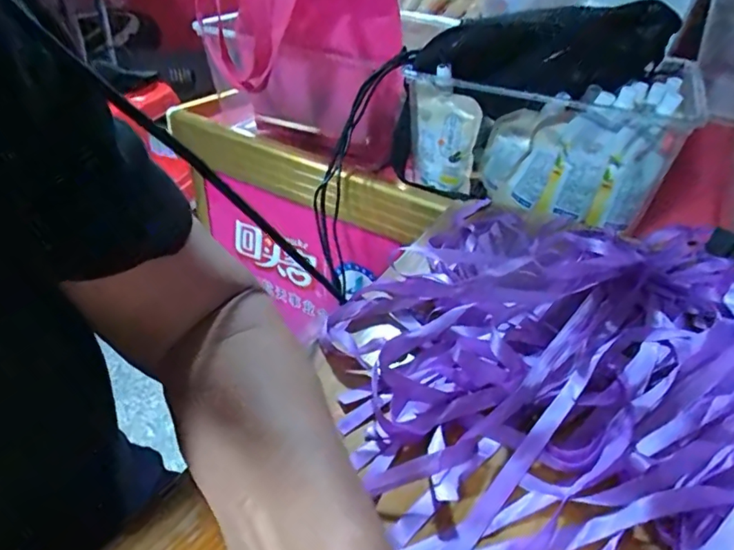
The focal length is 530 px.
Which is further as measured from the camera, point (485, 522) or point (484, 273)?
point (484, 273)

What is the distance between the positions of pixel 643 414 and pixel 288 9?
47.9 centimetres

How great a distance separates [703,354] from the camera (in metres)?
0.32

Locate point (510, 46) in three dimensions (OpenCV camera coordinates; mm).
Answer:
(204, -326, 754)

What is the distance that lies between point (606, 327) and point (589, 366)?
0.114 ft

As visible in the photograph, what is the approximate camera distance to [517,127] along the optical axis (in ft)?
1.85

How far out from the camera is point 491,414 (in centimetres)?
29.1

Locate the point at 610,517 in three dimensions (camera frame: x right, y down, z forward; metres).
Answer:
(0.115, 0.115, 0.250)

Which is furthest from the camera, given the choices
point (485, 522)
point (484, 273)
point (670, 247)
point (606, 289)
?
point (670, 247)

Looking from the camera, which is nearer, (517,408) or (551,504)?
(551,504)

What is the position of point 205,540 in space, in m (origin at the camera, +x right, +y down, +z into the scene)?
(-0.074, 0.121, 0.242)

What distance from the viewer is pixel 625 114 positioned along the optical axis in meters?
0.50

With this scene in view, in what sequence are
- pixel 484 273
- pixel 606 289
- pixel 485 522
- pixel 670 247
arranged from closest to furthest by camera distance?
1. pixel 485 522
2. pixel 606 289
3. pixel 484 273
4. pixel 670 247

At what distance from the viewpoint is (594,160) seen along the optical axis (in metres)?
0.53

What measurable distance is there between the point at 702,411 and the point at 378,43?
18.20 inches

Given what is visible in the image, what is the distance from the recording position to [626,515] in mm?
251

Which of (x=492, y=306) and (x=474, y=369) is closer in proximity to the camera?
(x=474, y=369)

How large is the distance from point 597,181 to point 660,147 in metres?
0.07

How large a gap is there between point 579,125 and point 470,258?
21.8 cm

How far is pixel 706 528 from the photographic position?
0.25m

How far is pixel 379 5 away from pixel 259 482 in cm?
51.2

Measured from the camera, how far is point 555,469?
0.27 meters

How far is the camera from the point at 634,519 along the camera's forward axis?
251 mm
